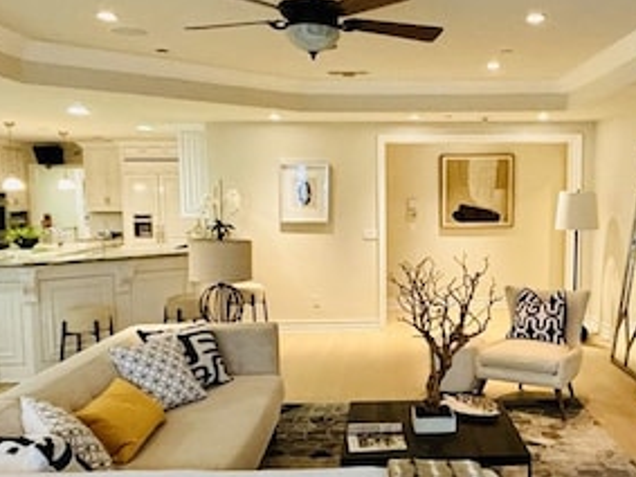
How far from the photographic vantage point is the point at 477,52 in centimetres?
543

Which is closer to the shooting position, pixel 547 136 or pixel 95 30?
pixel 95 30

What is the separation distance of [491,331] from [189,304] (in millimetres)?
3520

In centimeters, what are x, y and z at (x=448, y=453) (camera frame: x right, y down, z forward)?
(61, 100, 305)

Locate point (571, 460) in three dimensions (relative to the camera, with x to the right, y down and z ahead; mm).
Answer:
(1528, 1328, 3836)

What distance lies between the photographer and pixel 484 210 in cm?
880

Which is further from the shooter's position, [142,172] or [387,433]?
[142,172]

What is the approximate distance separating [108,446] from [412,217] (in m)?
6.45

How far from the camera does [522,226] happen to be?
878cm

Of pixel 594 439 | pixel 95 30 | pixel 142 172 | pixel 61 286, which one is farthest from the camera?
pixel 142 172

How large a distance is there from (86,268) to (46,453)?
4450 millimetres

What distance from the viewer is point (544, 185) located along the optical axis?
8.77 meters

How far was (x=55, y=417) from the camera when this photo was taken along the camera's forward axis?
107 inches

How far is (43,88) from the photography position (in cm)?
583

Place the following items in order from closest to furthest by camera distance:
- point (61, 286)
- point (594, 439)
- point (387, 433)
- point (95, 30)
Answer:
point (387, 433) < point (594, 439) < point (95, 30) < point (61, 286)

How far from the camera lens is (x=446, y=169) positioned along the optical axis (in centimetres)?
885

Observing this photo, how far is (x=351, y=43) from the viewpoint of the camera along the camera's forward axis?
17.0ft

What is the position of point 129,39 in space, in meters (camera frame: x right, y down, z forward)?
(-1.35, -1.46, 5.33)

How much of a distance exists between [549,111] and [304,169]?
2.79 metres

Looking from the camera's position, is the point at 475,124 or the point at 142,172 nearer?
the point at 475,124

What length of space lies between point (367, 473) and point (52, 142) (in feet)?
35.0

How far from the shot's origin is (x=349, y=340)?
7.45m

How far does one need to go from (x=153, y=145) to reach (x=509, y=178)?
5.16 meters
